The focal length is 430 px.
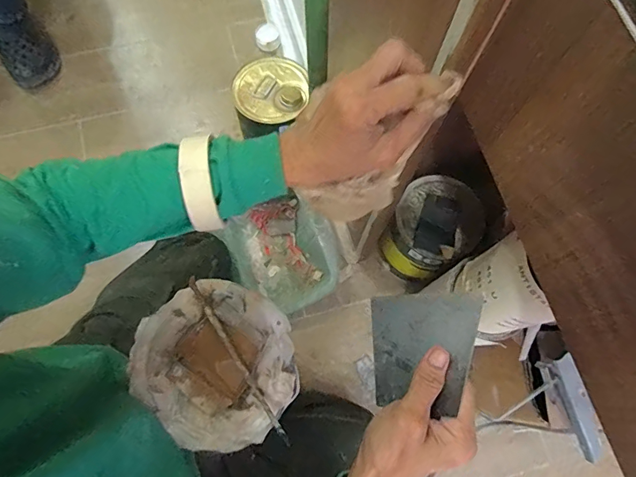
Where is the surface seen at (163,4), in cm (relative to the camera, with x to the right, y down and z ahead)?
(-43.2, -65.7, 120.2)

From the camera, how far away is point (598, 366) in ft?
1.006

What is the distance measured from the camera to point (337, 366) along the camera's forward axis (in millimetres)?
879

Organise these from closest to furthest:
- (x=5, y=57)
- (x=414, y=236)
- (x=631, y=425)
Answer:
(x=631, y=425)
(x=414, y=236)
(x=5, y=57)

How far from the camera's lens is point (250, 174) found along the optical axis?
0.367 m

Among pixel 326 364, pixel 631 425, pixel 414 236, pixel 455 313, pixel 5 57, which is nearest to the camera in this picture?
pixel 631 425

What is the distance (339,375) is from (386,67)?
681 mm

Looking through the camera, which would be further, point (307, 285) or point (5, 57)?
point (5, 57)

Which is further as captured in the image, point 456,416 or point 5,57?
point 5,57

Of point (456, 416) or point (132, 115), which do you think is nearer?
point (456, 416)

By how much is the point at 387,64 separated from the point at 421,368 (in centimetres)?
23.6

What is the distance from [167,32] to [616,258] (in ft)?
3.983

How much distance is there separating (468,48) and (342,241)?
0.612 metres

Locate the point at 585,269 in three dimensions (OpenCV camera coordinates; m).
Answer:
(0.184, 0.022, 0.295)

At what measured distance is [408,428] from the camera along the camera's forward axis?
0.316 metres

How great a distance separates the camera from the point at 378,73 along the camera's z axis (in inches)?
12.68

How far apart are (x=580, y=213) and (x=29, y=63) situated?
48.71 inches

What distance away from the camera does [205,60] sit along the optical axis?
1117mm

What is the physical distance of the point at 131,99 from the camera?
3.493 ft

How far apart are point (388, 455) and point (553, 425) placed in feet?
1.448

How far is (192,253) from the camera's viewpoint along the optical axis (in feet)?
2.592

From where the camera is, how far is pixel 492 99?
354mm

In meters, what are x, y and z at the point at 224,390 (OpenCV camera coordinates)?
(-0.097, 0.157, 0.444)
